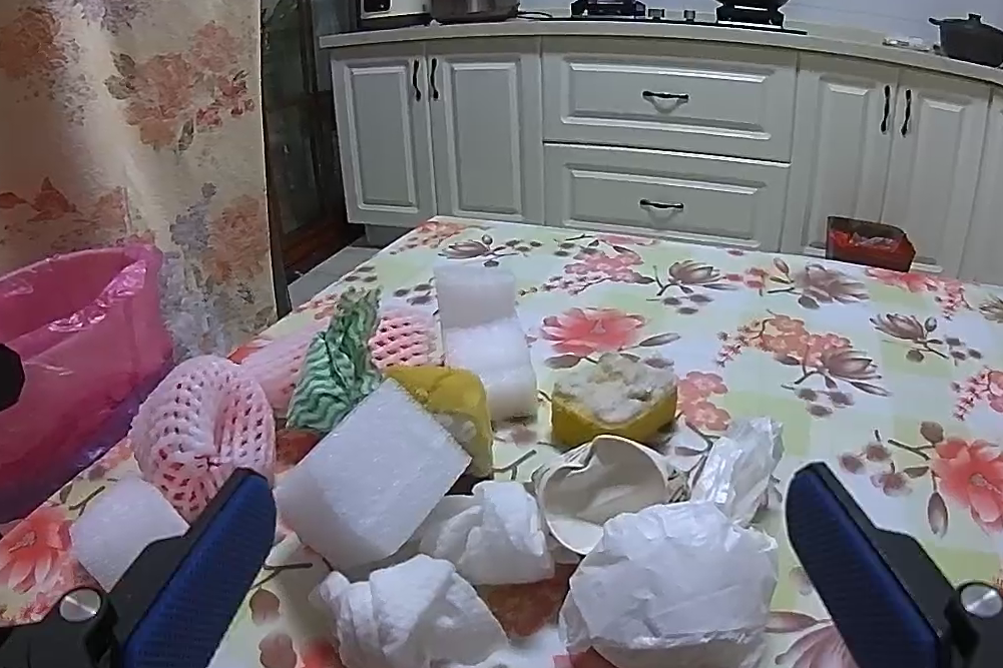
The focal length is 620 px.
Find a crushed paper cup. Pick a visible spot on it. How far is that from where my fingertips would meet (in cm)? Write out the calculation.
Where the fingertips would meet: pixel (536, 471), depth ≈ 12.9 cm
Crushed paper cup: pixel (603, 480), depth ≈ 24.5 cm
Ahead = object depth − fingertip depth = 24.5 − 12.9 = 11.6 cm
Right of the fingertips ≈ 2.9 cm
Down from the fingertips ≈ 3.7 cm
Straight-line distance = √(ahead² + right² + down²) = √(11.6² + 2.9² + 3.7²) = 12.5 cm
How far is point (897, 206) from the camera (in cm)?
152.3
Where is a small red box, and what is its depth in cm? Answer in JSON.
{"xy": [854, 240], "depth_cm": 145.9}
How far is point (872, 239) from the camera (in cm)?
147.1
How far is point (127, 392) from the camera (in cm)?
35.3
